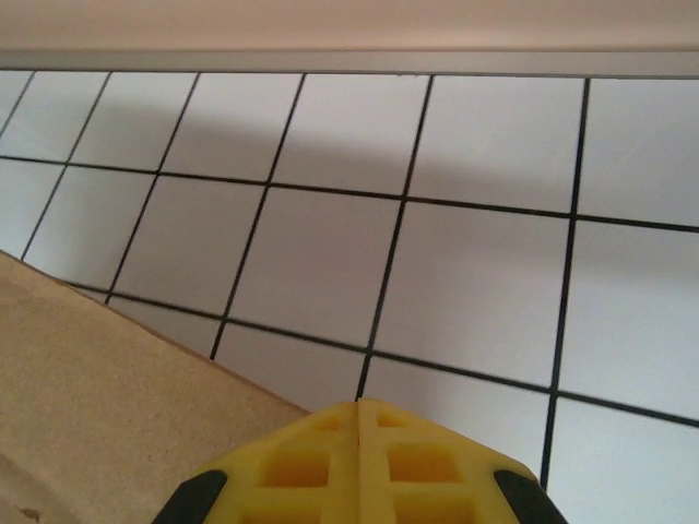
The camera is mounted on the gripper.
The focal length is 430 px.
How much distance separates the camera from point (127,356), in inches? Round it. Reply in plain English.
In camera coordinates, point (127,356) has a depth of 11 in.
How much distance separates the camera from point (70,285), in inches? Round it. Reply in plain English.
In camera coordinates, point (70,285) has a depth of 13 in.
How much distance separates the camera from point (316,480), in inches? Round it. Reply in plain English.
In camera coordinates, point (316,480) has a depth of 3 in.
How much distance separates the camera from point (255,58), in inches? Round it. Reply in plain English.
In camera coordinates, point (255,58) has a depth of 14 in.
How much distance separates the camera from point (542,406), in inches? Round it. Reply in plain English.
In camera coordinates, point (542,406) has a depth of 9 in.
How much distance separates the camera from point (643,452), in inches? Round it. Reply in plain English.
In camera coordinates, point (643,452) has a depth of 8 in.
